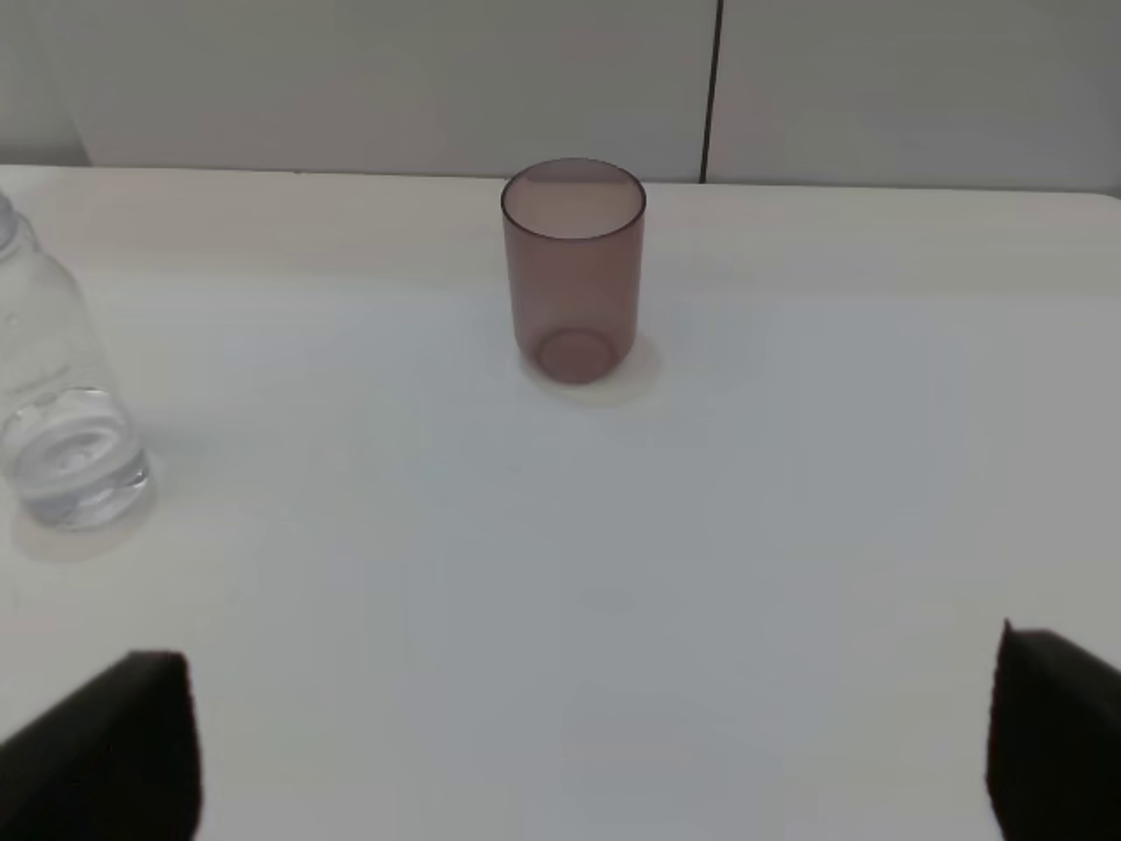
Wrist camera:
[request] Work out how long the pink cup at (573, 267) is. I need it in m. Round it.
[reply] Approximately 0.11m
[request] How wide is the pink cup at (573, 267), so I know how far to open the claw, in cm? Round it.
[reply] Approximately 6cm
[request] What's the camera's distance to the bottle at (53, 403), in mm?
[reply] Approximately 451mm
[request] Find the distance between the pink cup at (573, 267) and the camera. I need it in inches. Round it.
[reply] Approximately 20in
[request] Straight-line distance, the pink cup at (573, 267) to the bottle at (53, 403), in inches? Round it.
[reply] Approximately 9in
